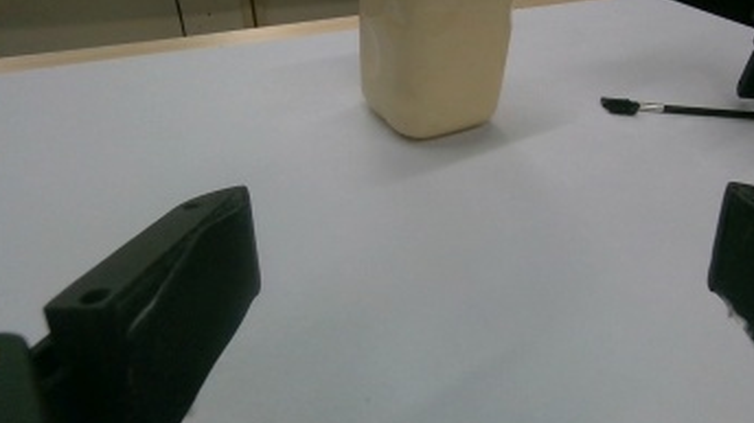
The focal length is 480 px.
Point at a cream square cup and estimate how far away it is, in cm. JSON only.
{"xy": [435, 14], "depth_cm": 26.6}
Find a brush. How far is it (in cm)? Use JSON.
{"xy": [621, 106], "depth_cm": 38.0}
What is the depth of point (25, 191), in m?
0.25
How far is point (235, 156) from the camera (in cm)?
29.2
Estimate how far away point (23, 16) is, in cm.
113.5
